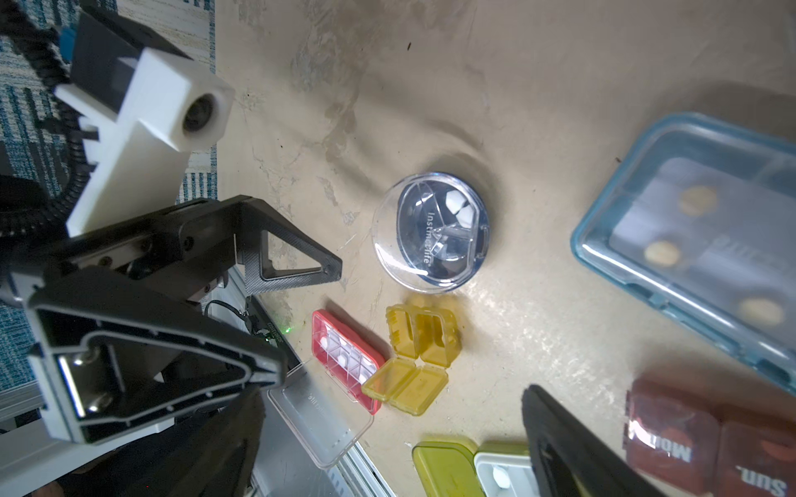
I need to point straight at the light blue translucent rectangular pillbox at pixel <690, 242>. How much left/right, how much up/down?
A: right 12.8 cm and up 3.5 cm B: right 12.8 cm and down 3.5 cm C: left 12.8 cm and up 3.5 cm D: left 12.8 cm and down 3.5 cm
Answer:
A
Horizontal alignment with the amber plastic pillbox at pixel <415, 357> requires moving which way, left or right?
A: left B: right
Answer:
B
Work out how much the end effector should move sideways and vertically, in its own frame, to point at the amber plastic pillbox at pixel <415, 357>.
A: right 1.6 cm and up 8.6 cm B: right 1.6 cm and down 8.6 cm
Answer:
B
